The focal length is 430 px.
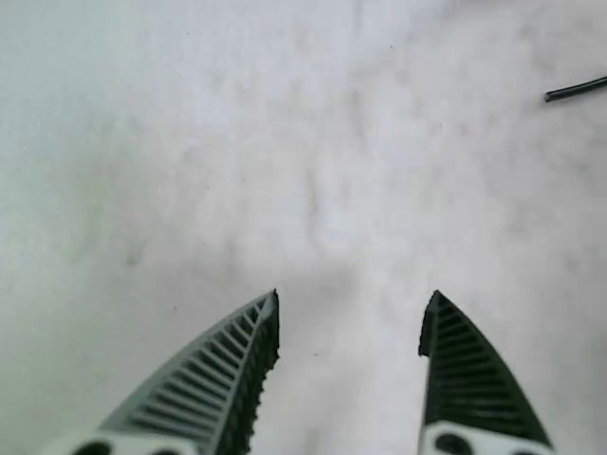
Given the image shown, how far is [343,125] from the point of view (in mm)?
170

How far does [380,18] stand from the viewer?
174 mm

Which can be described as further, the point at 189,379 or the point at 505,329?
the point at 505,329

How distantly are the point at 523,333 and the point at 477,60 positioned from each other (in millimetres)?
101

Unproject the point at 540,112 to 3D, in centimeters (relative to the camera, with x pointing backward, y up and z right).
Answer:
(-15.6, 4.2, 8.6)

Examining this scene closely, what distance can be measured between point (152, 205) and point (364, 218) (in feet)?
0.29

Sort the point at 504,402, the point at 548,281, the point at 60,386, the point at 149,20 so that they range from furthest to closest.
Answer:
the point at 149,20 → the point at 60,386 → the point at 548,281 → the point at 504,402

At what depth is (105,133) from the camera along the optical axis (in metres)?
0.19

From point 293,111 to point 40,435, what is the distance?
163 mm

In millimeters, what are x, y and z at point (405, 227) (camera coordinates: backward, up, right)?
(-159, 0, 38)

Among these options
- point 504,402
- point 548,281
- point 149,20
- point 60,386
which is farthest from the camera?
point 149,20

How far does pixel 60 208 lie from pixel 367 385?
0.14 meters

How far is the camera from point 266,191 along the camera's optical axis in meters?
0.17

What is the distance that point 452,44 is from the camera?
0.17 metres

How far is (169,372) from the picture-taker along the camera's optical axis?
0.290 ft

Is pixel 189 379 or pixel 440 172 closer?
pixel 189 379

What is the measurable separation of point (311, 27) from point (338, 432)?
0.520 ft

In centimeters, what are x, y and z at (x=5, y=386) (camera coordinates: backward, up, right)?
(-17.3, -6.5, -12.1)

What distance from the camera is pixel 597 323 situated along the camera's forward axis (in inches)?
5.59

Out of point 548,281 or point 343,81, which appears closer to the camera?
point 548,281

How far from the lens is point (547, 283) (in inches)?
5.78

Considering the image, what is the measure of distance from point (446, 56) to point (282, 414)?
0.15 m

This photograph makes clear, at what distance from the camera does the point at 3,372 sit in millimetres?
175
